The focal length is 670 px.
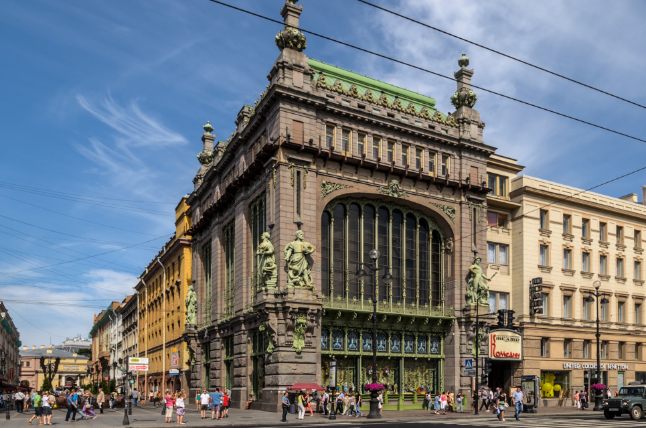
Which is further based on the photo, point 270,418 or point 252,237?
point 252,237

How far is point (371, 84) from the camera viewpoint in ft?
160

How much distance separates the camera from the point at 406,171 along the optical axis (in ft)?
149

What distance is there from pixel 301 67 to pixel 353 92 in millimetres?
4458

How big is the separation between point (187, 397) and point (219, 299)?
11878mm

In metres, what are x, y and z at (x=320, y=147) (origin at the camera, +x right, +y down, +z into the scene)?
(-0.12, -4.17, 42.16)

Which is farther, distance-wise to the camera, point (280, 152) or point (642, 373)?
point (642, 373)

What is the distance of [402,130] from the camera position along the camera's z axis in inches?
1812

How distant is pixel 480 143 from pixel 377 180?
32.3ft

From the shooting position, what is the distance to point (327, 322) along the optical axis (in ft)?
138

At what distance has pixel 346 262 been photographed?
43617 millimetres

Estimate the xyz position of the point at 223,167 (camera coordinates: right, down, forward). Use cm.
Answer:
(-807, -381, 5478)

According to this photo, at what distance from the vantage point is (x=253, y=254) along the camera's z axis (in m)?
46.6

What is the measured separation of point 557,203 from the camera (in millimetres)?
55521

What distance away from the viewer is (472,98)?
49861 millimetres

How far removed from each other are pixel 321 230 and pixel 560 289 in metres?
23.3

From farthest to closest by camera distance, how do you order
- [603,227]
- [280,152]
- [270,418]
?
[603,227] > [280,152] > [270,418]

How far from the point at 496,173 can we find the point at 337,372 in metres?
21.9

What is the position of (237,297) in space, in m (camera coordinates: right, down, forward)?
(-6.02, 5.83, 47.90)

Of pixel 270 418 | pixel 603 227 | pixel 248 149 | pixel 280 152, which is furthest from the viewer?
pixel 603 227

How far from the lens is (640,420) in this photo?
3363 centimetres

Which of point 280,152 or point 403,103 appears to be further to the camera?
point 403,103

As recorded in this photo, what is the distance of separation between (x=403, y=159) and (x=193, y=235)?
80.8 ft
